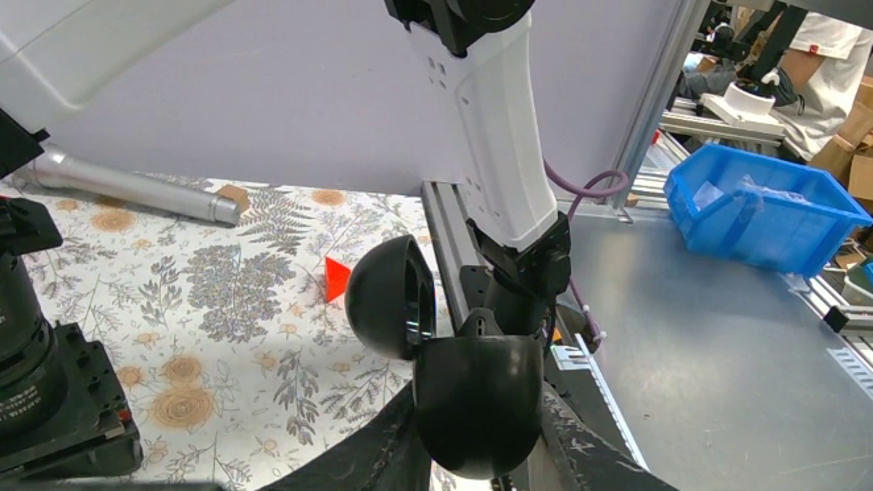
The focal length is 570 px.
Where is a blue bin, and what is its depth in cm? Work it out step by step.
Location: (765, 230)
Edges: (665, 188), (851, 232)
Apparent size = sqrt((851 - 665)^2 + (232 - 188)^2) = 191 px
Actual size: about 26.3 cm
Distance from the camera = focal length * actual size / apparent size = 570 * 26.3 / 191 = 78.5 cm
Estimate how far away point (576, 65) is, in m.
0.743
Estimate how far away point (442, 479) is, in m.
0.442
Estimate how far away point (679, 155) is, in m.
1.146
